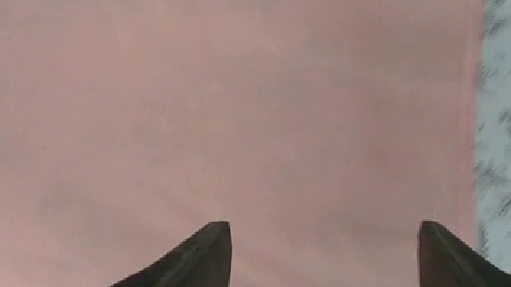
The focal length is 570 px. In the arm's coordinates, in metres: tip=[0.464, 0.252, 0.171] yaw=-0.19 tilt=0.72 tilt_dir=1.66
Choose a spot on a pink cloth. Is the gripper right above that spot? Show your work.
Pink cloth: at (127, 51)
Spot straight below the gripper: (397, 146)
Offset right in the picture ≈ -0.153 m
Offset up in the picture ≈ 0.050 m
Picture right, in the arm's axes = (cos(yaw), sin(yaw)) = (cos(-0.19), sin(-0.19)) = (0.982, -0.189)
Picture up, in the arm's axes = (-sin(yaw), cos(yaw)) = (0.189, 0.982)
Move = offset right × picture right + offset up × picture up = -0.153 × (0.982, -0.189) + 0.050 × (0.189, 0.982) = (-0.141, 0.078) m
New position = tip + move = (0.464, 0.252) + (-0.141, 0.078) = (0.323, 0.330) m
Distance to move = √((-0.141)² + 0.078²) = 0.161 m
Lined up (within 0.02 m)? 0.161 ≥ 0.02, so no
